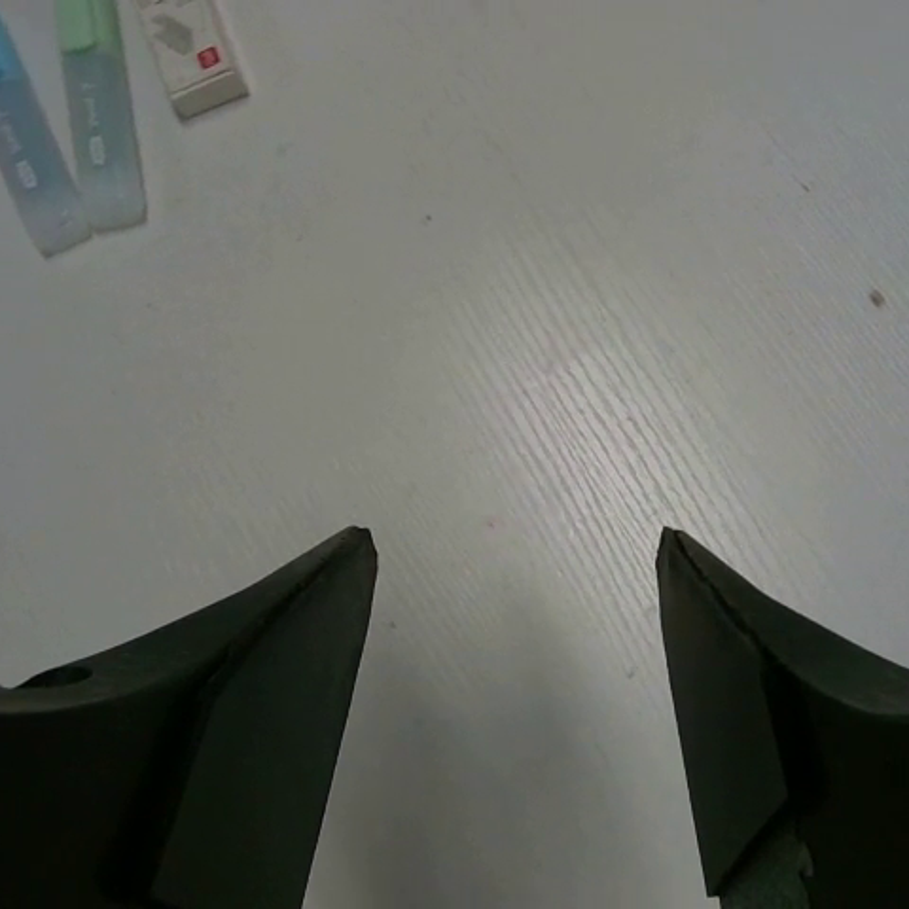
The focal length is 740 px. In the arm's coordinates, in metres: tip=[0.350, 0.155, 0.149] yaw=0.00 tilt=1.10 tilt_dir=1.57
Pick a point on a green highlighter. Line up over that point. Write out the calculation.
Green highlighter: pixel (88, 27)
Spot straight below the gripper: (524, 584)
Offset right in the picture ≈ -0.195 m
Offset up in the picture ≈ 0.238 m
Picture right, in the arm's axes = (cos(yaw), sin(yaw)) = (cos(0.00), sin(0.00)) = (1.000, 0.000)
Picture up, in the arm's axes = (-sin(yaw), cos(yaw)) = (0.000, 1.000)
Move = offset right × picture right + offset up × picture up = -0.195 × (1.000, 0.000) + 0.238 × (0.000, 1.000) = (-0.195, 0.238) m
New position = tip + move = (0.350, 0.155) + (-0.195, 0.238) = (0.155, 0.393) m
Distance to move = √((-0.195)² + 0.238²) = 0.308 m
Already lined up (within 0.02 m)? 0.308 ≥ 0.02, so no
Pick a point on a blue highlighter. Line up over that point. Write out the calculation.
Blue highlighter: pixel (17, 131)
Spot straight below the gripper: (524, 584)
Offset right in the picture ≈ -0.215 m
Offset up in the picture ≈ 0.184 m
Picture right, in the arm's axes = (cos(yaw), sin(yaw)) = (cos(0.00), sin(0.00)) = (1.000, 0.000)
Picture up, in the arm's axes = (-sin(yaw), cos(yaw)) = (0.000, 1.000)
Move = offset right × picture right + offset up × picture up = -0.215 × (1.000, 0.000) + 0.184 × (0.000, 1.000) = (-0.215, 0.184) m
New position = tip + move = (0.350, 0.155) + (-0.215, 0.184) = (0.135, 0.339) m
Distance to move = √((-0.215)² + 0.184²) = 0.283 m
Already lined up (within 0.02 m)? 0.283 ≥ 0.02, so no
